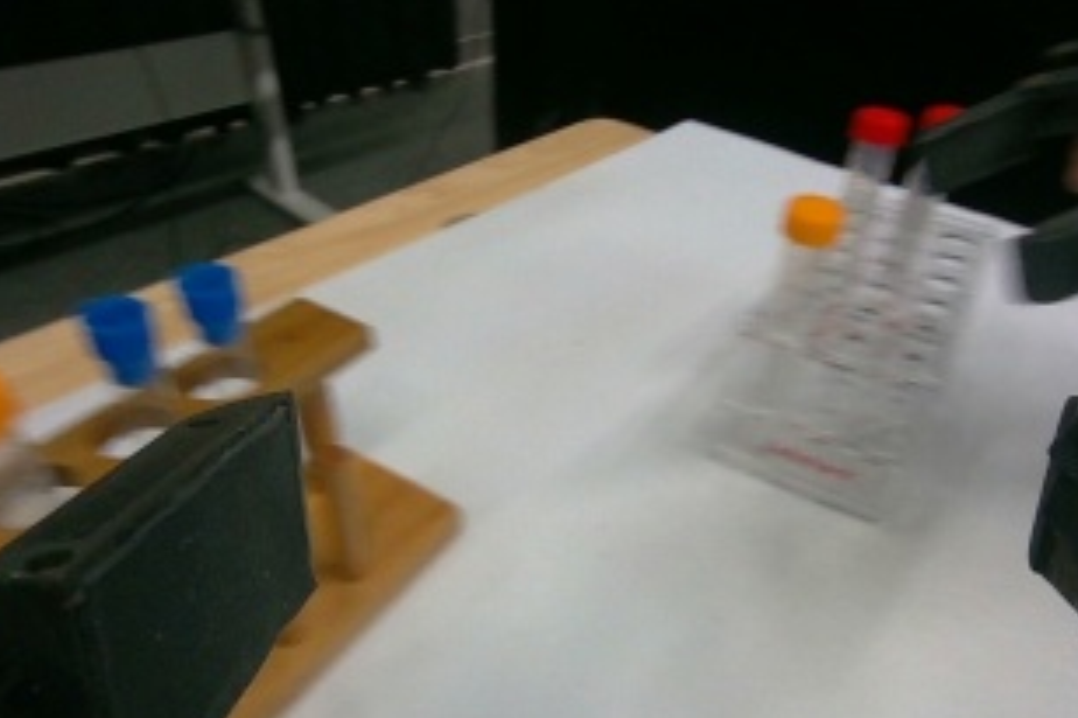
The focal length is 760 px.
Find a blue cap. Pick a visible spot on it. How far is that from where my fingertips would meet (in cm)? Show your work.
Where the fingertips would meet: at (663, 447), depth ≈ 11.4 cm
Blue cap: at (117, 316), depth ≈ 19.2 cm
Forward = object depth - fingertip depth = 19.2 - 11.4 = 7.8 cm
Right of the fingertips ≈ -13.2 cm
Down from the fingertips ≈ -2.8 cm
Total distance = sqrt(forward^2 + right^2 + down^2) = sqrt(7.8^2 + (-13.2)^2 + (-2.8)^2) = 15.6 cm
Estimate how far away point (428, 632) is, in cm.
26.5
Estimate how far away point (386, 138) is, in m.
2.17
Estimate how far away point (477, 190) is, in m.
0.58
